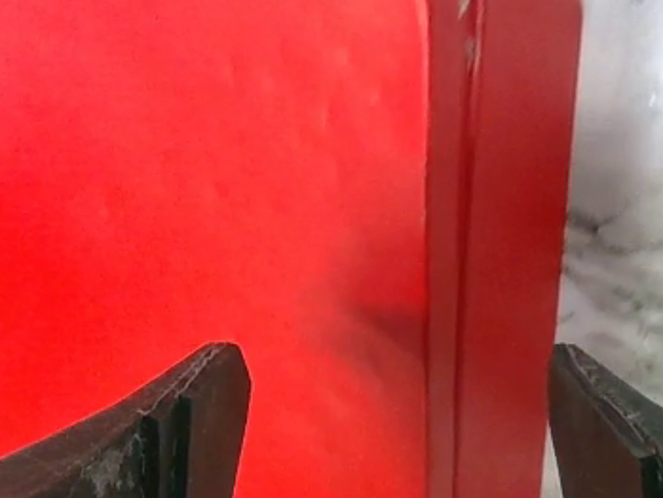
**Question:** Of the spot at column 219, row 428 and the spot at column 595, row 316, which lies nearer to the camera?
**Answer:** spot at column 219, row 428

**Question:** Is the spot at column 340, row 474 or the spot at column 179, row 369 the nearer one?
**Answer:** spot at column 179, row 369

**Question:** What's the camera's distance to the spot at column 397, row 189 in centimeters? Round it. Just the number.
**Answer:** 15

